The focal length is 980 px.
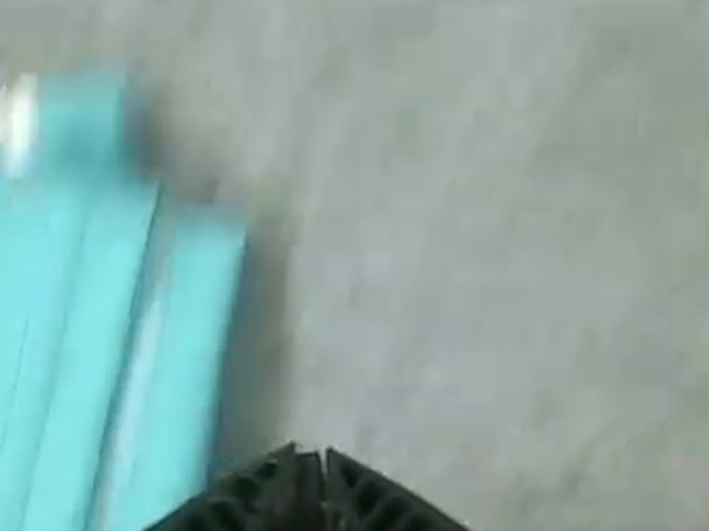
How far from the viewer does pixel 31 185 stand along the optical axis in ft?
0.586

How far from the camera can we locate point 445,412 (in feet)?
0.686

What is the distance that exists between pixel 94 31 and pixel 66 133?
0.084 ft

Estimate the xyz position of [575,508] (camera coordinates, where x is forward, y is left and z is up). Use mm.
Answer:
(214, -49, -54)

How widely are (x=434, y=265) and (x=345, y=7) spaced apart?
0.177 feet

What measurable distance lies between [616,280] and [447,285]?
36 millimetres

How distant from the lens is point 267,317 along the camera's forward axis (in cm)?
20.5

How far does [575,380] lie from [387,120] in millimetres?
68

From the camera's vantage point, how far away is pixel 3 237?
0.586 ft

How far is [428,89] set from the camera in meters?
0.199

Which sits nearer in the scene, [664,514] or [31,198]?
[31,198]

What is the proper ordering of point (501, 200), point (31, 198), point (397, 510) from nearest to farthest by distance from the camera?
point (397, 510) < point (31, 198) < point (501, 200)

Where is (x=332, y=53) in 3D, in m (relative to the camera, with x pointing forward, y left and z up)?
(0.198, 0.004, 0.042)

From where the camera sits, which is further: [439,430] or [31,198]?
[439,430]

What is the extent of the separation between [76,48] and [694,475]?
0.514ft

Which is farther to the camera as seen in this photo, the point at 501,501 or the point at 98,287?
the point at 501,501

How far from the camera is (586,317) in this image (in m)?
0.207

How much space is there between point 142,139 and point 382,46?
0.051 metres

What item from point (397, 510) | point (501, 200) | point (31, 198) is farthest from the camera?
point (501, 200)

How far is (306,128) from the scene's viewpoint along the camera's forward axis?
0.199m

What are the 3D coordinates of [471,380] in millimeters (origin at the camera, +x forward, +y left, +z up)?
(208, -25, -24)

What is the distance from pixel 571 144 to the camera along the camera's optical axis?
201 mm

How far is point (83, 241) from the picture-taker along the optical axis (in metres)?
0.179
